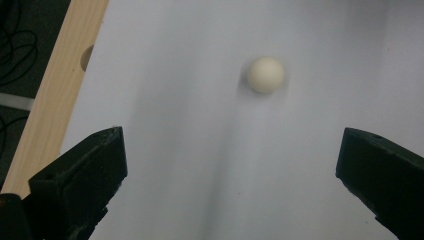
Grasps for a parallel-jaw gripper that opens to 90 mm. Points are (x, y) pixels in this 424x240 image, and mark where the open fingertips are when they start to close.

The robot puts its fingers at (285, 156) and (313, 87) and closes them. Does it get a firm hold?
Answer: No

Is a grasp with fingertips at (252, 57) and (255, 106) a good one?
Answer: Yes

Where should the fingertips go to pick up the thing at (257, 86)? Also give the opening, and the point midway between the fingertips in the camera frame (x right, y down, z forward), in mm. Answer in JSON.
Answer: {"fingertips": [[239, 78], [291, 83]], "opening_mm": 60, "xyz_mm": [61, -46, 252]}

